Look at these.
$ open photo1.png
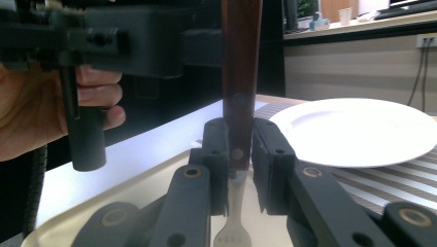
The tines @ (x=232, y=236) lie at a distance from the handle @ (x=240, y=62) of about 0.08 metres.
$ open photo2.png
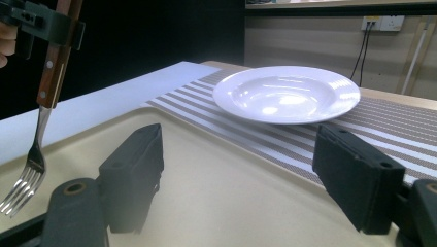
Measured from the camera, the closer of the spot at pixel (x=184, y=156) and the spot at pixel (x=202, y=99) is the spot at pixel (x=184, y=156).
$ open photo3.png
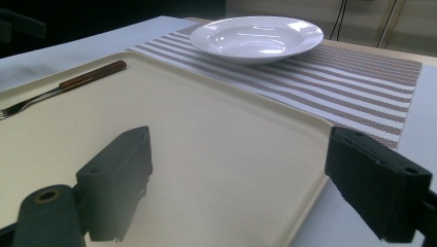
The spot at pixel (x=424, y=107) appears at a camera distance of 0.24 metres.
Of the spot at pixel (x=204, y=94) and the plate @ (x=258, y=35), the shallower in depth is the spot at pixel (x=204, y=94).
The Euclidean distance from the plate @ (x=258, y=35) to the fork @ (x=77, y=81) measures 0.31 metres.
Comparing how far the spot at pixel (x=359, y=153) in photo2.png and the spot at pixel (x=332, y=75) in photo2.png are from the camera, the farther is the spot at pixel (x=332, y=75) in photo2.png.
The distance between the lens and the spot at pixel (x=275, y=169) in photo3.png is 0.18 metres.
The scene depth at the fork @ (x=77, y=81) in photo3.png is 0.32 metres.
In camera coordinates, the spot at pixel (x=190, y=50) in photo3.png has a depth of 0.41 metres.
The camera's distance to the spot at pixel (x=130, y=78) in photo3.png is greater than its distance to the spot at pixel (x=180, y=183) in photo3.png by 0.15 metres.
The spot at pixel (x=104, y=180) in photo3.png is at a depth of 0.06 metres.
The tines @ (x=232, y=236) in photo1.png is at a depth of 0.10 metres.
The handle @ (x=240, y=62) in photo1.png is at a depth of 0.08 metres.
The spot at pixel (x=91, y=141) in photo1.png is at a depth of 0.19 metres.
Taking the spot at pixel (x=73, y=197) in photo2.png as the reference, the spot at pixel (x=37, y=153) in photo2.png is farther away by 0.17 metres.
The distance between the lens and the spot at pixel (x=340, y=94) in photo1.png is 1.46 metres.
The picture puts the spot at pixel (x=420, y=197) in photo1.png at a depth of 0.22 metres.
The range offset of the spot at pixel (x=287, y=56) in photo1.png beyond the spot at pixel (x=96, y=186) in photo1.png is 1.30 metres.
